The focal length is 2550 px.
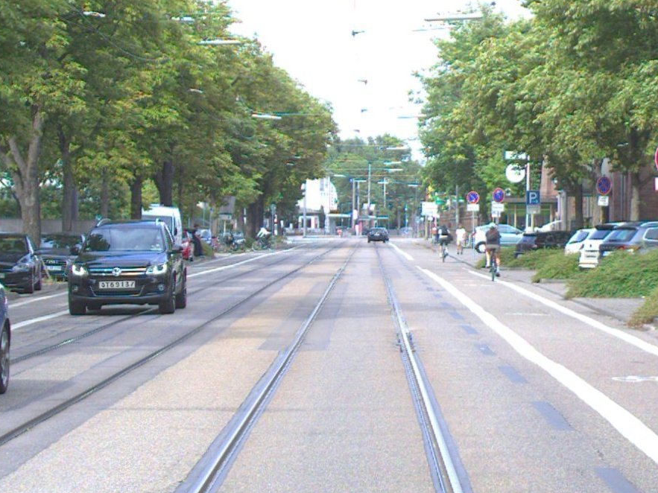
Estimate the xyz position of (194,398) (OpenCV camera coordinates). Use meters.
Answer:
(-1.17, 1.32, 22.36)

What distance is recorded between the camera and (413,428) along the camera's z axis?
19.0m

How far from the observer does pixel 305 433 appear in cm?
1879

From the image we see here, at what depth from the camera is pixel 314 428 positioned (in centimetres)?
1903

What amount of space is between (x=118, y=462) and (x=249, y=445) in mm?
1743

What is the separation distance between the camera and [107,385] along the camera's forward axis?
80.0 ft

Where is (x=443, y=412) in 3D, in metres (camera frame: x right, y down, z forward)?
(0.93, 1.35, 20.91)

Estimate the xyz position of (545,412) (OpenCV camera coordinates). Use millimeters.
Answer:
(1787, 1355, 20984)

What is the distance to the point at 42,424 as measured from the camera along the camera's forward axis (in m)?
19.6

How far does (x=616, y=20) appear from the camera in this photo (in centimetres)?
6942

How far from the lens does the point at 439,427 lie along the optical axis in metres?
19.4

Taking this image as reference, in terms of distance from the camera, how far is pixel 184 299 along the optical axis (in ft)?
148

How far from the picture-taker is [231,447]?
57.3ft
